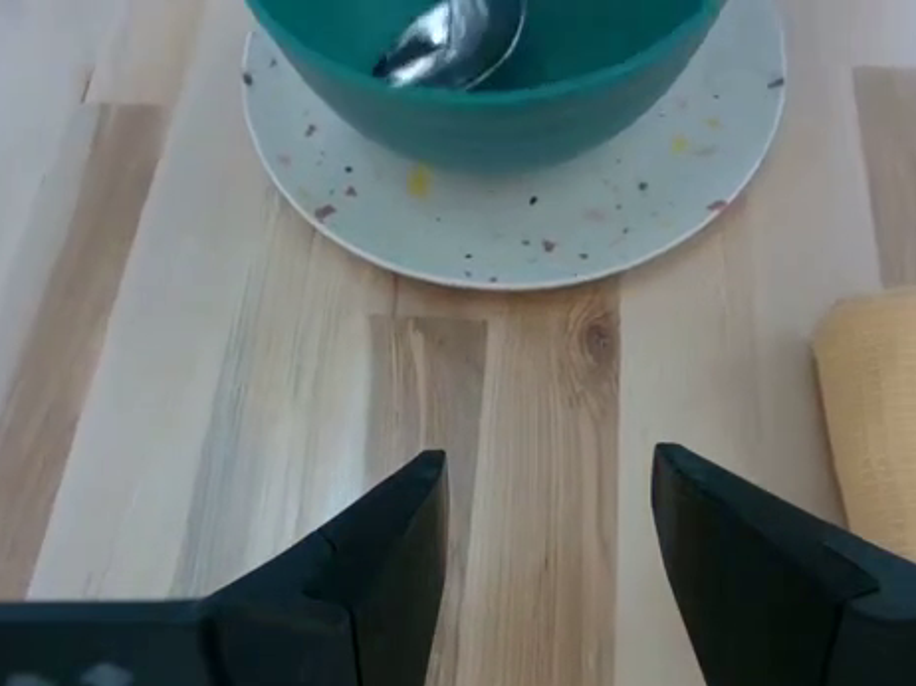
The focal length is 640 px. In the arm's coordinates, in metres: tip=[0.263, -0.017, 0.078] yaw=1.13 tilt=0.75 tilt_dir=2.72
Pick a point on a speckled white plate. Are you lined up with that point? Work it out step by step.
Speckled white plate: at (502, 219)
Going straight down, the gripper lands at: (530, 542)
Error right in the image ≈ -0.007 m
Error up in the image ≈ 0.111 m
Image right, in the arm's axes = (cos(yaw), sin(yaw)) = (cos(1.13), sin(1.13)) = (0.427, 0.904)
Image up, in the arm's axes = (-sin(yaw), cos(yaw)) = (-0.904, 0.427)
Move = error right * image right + error up * image up = -0.007 * (0.427, 0.904) + 0.111 * (-0.904, 0.427) = (-0.103, 0.041) m
Target = tip + move = (0.263, -0.017) + (-0.103, 0.041) = (0.160, 0.024) m
Length of the move = sqrt((-0.103)^2 + 0.041^2) = 0.111 m
Lined up (within 0.02 m)? 0.111 >= 0.02, so no
